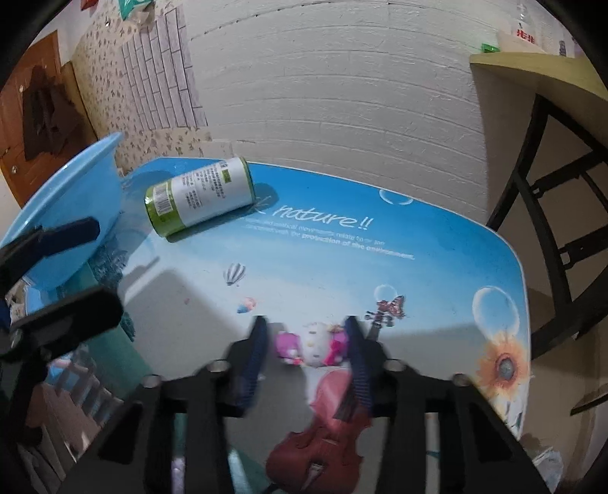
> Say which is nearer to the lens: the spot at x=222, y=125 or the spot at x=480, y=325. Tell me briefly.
the spot at x=480, y=325
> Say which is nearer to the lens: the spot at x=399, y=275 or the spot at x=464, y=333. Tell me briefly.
the spot at x=464, y=333
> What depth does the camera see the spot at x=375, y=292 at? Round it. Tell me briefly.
Around 6 inches.
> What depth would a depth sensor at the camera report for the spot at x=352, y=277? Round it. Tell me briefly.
Roughly 6 inches from the viewpoint.
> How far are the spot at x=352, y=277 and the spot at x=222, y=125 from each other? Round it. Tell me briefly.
35 inches
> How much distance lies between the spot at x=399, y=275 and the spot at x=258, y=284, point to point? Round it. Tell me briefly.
Roughly 4 inches in a straight line.
